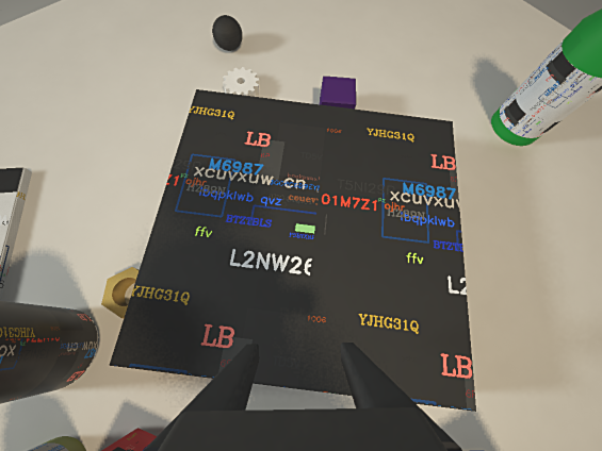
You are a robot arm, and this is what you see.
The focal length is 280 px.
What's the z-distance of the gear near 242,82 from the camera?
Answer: Estimated at 13.9 inches.
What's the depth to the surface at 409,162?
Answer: I'd estimate 10.2 inches.
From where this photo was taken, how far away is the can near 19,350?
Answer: Maybe 6.7 inches.
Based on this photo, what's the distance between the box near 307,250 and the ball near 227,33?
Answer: My estimate is 11.8 inches.
